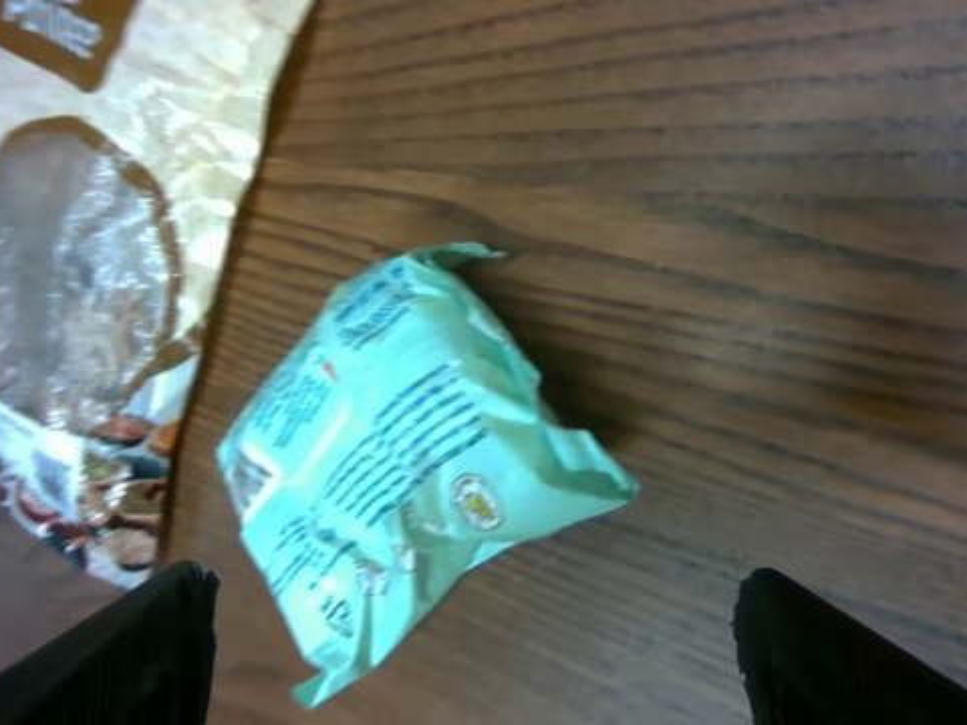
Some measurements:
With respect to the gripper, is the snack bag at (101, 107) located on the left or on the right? Left
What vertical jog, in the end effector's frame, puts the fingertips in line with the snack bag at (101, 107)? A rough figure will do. Up 0.06 m
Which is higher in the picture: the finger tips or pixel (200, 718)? The finger tips
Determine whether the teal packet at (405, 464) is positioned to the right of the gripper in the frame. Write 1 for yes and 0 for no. 0
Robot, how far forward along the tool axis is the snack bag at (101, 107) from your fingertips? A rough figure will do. 0.12 m
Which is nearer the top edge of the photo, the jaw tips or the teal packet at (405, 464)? The teal packet at (405, 464)
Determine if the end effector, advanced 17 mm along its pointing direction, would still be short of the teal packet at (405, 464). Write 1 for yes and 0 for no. 1
